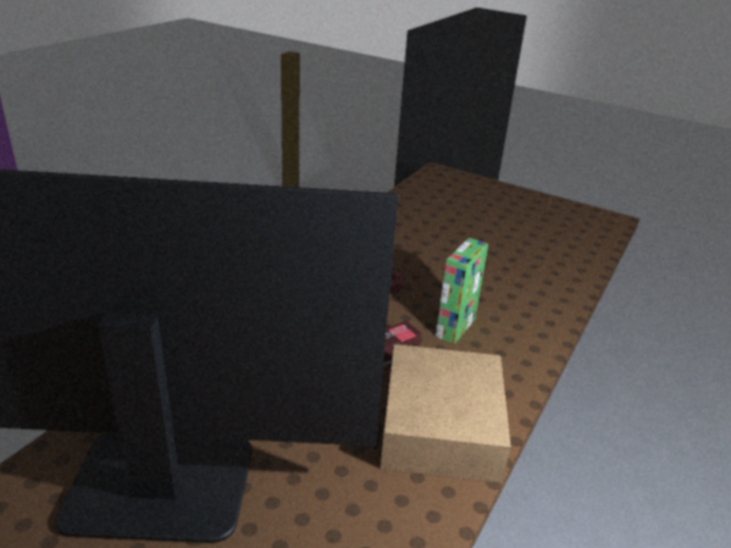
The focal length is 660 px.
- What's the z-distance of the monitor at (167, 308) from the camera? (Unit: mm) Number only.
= 722
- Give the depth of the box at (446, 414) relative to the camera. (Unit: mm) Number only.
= 916
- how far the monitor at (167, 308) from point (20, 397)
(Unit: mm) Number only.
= 235
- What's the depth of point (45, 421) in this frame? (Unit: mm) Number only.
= 813
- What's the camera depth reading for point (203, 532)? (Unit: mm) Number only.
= 806
